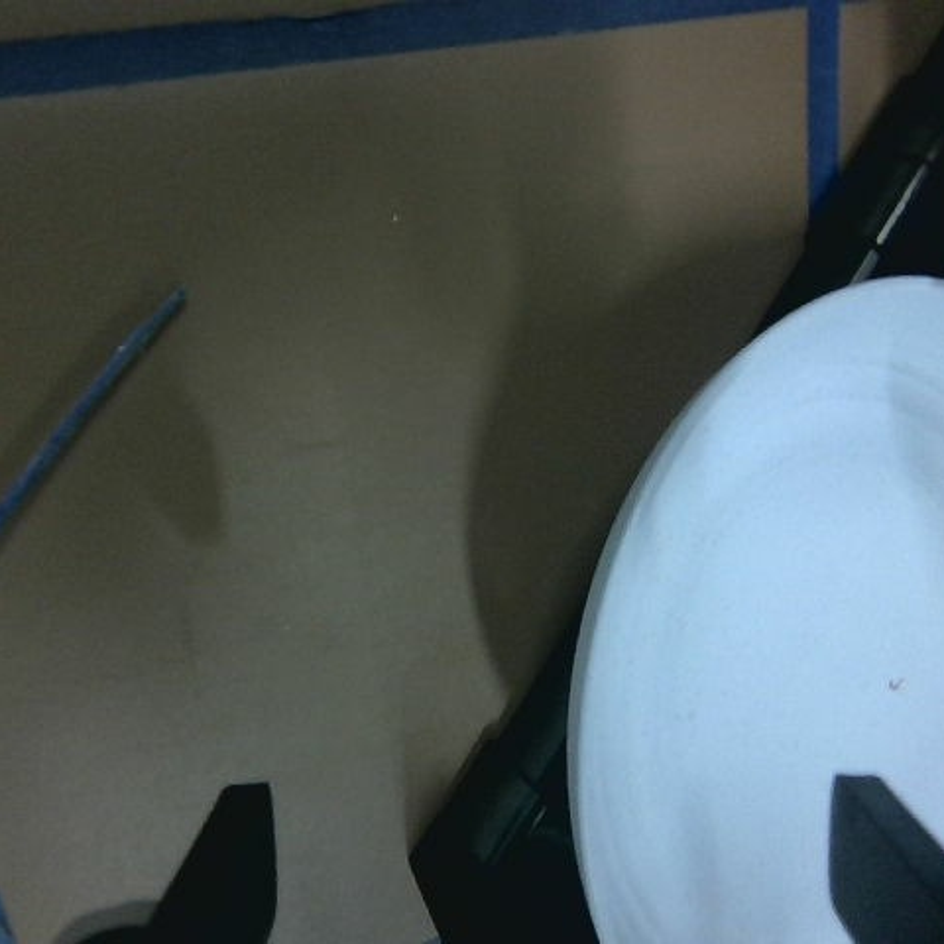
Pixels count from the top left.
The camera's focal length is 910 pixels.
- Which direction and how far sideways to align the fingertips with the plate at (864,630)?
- Estimate: 3.6in to the right.
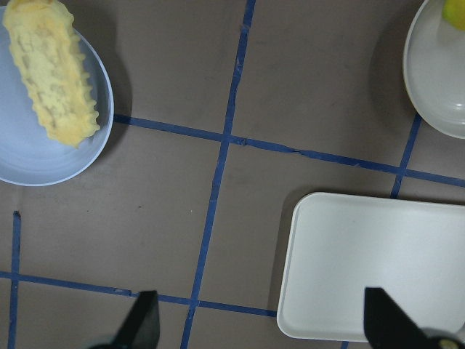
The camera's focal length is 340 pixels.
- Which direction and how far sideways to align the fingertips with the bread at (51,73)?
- Estimate: 7.8in to the left.
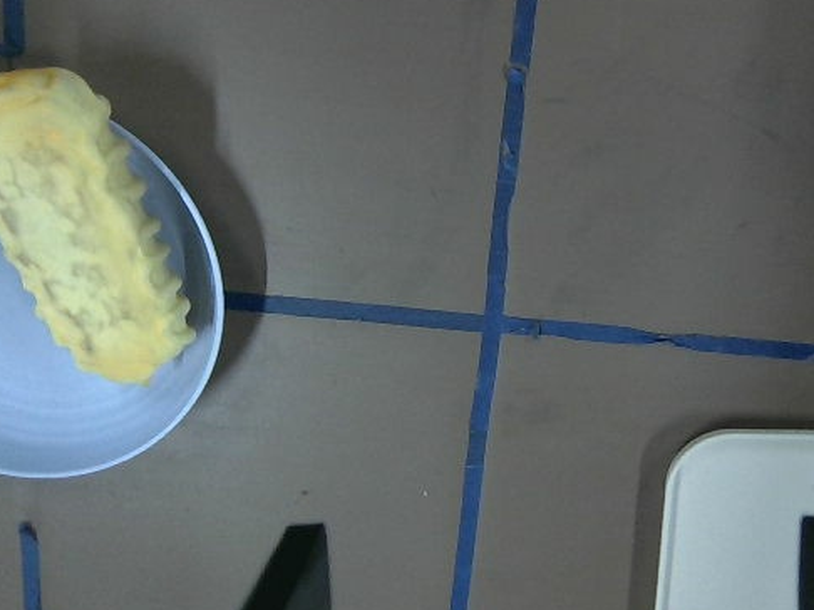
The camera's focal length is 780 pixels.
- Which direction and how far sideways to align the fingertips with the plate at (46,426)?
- Estimate: 10.0in to the left.
